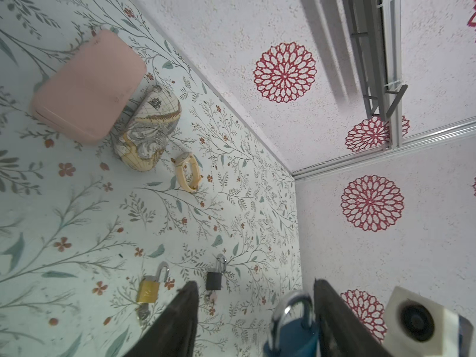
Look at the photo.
Operator: If a tracker's offset is estimated x minus true x (rightward positive), and it put the estimate on the blue padlock at (294, 337) when the truth was the gold padlock at (147, 295), is the offset positive or negative?
Robot: positive
Operator: Looking from the camera, on which side of the small black padlock at (214, 275) would you fail to find the blue padlock at (294, 337), right or left?
Robot: left
